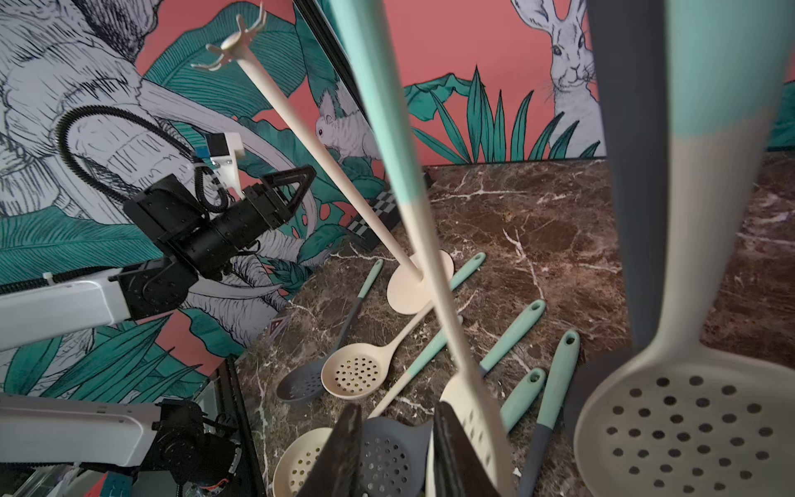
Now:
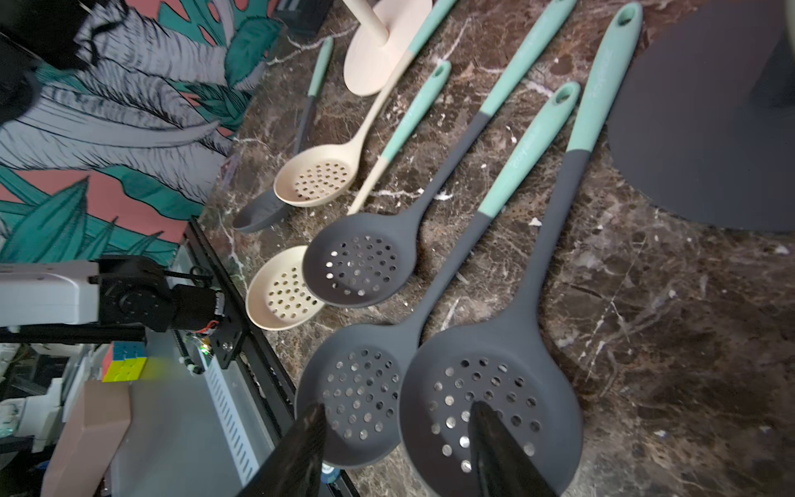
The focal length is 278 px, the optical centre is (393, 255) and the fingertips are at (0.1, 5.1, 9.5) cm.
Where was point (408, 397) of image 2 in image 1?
out of view
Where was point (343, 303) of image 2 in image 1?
out of view
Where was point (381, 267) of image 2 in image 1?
[396, 476]
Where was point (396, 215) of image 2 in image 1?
[413, 427]
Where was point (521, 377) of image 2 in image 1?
out of view
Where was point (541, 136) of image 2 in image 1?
[521, 401]
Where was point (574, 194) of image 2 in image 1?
[542, 458]
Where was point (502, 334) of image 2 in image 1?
out of view
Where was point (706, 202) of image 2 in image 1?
out of view
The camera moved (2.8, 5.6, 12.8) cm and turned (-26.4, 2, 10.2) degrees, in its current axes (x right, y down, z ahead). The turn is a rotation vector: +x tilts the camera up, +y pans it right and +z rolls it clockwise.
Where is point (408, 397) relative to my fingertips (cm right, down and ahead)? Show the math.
Match in image 1: out of view, so can't triangulate
Estimated depth ≈ 18.5 cm
Right of the camera ≈ 1.0 cm
Down from the camera ≈ 8.8 cm
Offset = (right, down, depth) − fingertips = (1.0, 8.8, 18.5) − (0.1, 5.1, 9.5) = (0.9, 3.7, 9.0) cm
Between the fingers? no
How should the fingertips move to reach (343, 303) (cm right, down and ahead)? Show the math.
Match in image 1: out of view, so can't triangulate
Estimated depth ≈ 22.3 cm
Right of the camera ≈ -4.1 cm
Down from the camera ≈ 3.6 cm
Offset = (right, down, depth) − fingertips = (-4.1, 3.6, 22.3) − (0.1, 5.1, 9.5) = (-4.2, -1.5, 12.8) cm
Between the fingers? no
